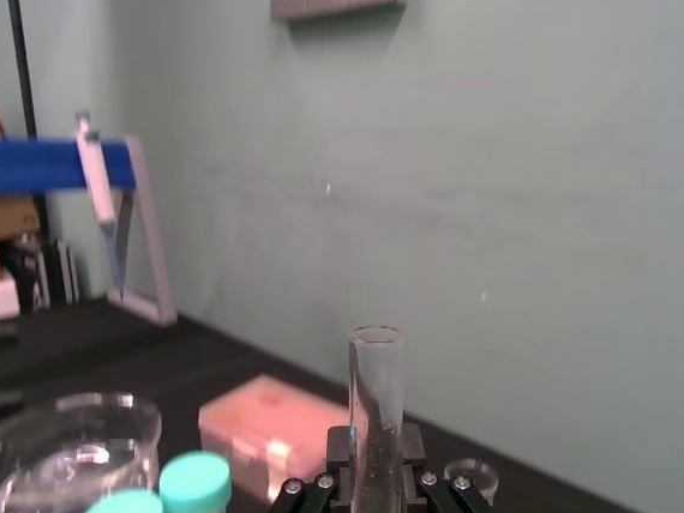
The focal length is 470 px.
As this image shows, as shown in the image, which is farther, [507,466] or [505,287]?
[505,287]

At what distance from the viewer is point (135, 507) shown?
20.6 cm

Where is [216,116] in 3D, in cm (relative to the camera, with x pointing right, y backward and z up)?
(-27.7, -105.6, 30.9)

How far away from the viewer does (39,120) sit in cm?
163.3

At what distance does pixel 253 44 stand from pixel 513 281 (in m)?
0.67

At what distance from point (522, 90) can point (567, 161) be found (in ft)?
0.38

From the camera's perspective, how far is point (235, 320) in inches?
45.29

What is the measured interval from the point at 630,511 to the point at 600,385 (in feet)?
0.97

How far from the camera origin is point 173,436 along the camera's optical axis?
45.4cm

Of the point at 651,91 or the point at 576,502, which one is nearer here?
the point at 576,502

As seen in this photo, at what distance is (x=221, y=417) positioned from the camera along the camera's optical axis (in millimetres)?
397

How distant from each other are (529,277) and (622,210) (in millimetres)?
151

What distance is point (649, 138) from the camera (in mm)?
569

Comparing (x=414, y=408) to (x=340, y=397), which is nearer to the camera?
(x=340, y=397)

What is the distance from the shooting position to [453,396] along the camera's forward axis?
80.4 centimetres

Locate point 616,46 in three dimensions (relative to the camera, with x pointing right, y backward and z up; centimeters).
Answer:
(33.4, -57.7, 25.6)

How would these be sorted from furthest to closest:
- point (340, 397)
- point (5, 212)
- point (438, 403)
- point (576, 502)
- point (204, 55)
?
point (5, 212), point (204, 55), point (438, 403), point (340, 397), point (576, 502)

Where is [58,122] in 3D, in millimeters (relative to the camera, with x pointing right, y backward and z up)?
(-924, -1549, 435)

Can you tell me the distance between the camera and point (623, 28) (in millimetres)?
570

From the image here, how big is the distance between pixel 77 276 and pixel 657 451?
5.713ft

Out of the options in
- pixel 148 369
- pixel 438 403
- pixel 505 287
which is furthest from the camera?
pixel 438 403

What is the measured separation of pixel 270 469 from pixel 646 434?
539 mm

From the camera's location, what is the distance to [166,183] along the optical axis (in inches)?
48.21
